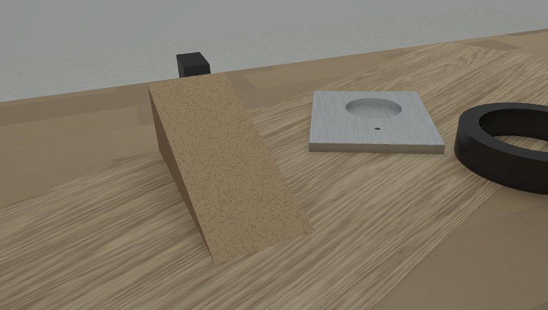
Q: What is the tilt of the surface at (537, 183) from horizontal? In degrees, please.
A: 90°
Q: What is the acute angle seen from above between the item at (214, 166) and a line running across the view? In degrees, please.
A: 66°
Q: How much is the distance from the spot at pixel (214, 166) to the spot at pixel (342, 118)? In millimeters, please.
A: 145mm
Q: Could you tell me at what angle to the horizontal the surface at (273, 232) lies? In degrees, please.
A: 20°
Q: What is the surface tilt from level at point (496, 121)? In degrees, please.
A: 90°
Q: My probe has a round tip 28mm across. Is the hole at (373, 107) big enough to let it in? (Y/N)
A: Y
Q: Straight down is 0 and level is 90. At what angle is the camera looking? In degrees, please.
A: 62°
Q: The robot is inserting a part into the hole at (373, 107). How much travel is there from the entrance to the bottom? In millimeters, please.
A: 7mm
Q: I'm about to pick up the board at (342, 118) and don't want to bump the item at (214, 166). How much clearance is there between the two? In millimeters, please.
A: 45mm
